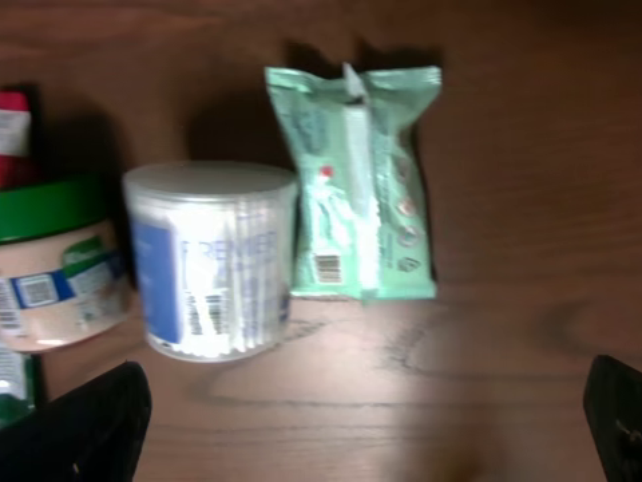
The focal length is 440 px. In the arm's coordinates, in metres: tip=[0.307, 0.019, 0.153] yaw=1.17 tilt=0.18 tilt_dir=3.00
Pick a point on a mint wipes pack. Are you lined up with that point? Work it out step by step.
Mint wipes pack: at (349, 115)
Where the gripper would land: (372, 238)
Offset right in the image: about -0.011 m
Offset up in the image: about 0.062 m
Image right, in the arm's axes = (cos(yaw), sin(yaw)) = (cos(1.17), sin(1.17)) = (0.390, 0.921)
Image up, in the arm's axes = (-sin(yaw), cos(yaw)) = (-0.921, 0.390)
Move = offset right * image right + offset up * image up = -0.011 * (0.390, 0.921) + 0.062 * (-0.921, 0.390) = (-0.061, 0.014) m
Goal = tip + move = (0.307, 0.019) + (-0.061, 0.014) = (0.246, 0.033) m
Distance to move = sqrt((-0.061)^2 + 0.014^2) = 0.063 m
Lined up (within 0.02 m)? 0.063 >= 0.02, so no
